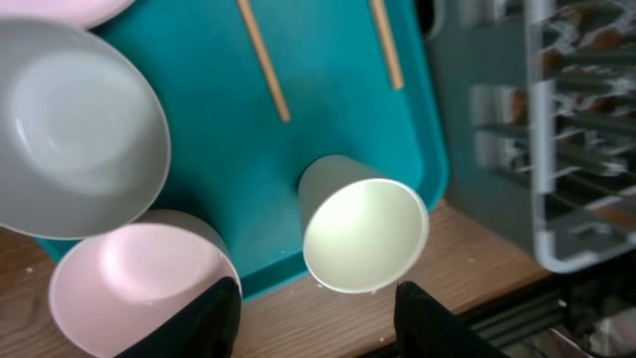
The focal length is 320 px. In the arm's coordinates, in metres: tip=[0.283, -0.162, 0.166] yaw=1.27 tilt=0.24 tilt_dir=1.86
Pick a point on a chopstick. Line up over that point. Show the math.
Chopstick: pixel (274, 89)
Going straight down, the gripper lands at: (275, 156)
Offset right in the image ≈ 0.000 m
Offset up in the image ≈ 0.049 m
Image right, in the arm's axes = (cos(yaw), sin(yaw)) = (cos(1.27), sin(1.27)) = (0.296, 0.955)
Image up, in the arm's axes = (-sin(yaw), cos(yaw)) = (-0.955, 0.296)
Move = offset right × image right + offset up × image up = 0.000 × (0.296, 0.955) + 0.049 × (-0.955, 0.296) = (-0.047, 0.015) m
New position = tip + move = (0.283, -0.162) + (-0.047, 0.015) = (0.236, -0.147) m
Distance to move = √((-0.047)² + 0.015²) = 0.049 m
Lined up already (within 0.02 m)? 0.049 ≥ 0.02, so no
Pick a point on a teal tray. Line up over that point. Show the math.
Teal tray: pixel (243, 154)
Going straight down, the gripper lands at: (275, 156)
Offset right in the image ≈ -0.024 m
Offset up in the image ≈ 0.002 m
Image right, in the arm's axes = (cos(yaw), sin(yaw)) = (cos(1.27), sin(1.27)) = (0.296, 0.955)
Image up, in the arm's axes = (-sin(yaw), cos(yaw)) = (-0.955, 0.296)
Move = offset right × image right + offset up × image up = -0.024 × (0.296, 0.955) + 0.002 × (-0.955, 0.296) = (-0.009, -0.022) m
New position = tip + move = (0.283, -0.162) + (-0.009, -0.022) = (0.274, -0.184) m
Distance to move = √((-0.009)² + (-0.022)²) = 0.024 m
Lined up already (within 0.02 m)? 0.024 ≥ 0.02, so no
